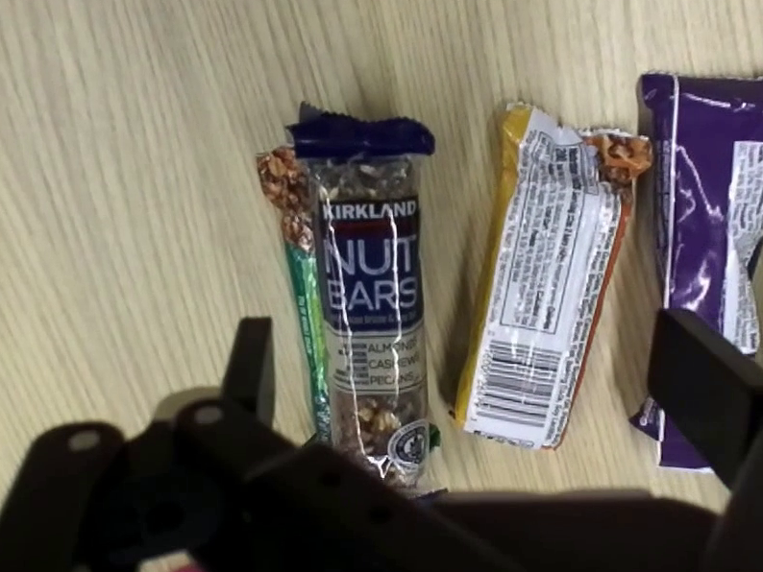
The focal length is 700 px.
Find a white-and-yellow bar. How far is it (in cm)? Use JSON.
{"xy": [538, 278], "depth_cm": 24.5}
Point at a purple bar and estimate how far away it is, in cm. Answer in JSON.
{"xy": [699, 202], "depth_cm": 22.9}
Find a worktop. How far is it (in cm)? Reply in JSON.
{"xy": [95, 164], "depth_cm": 27.3}
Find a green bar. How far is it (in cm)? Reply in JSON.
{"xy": [305, 297], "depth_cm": 26.0}
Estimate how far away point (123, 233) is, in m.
0.281
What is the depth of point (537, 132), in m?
0.239
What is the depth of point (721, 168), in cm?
22.5
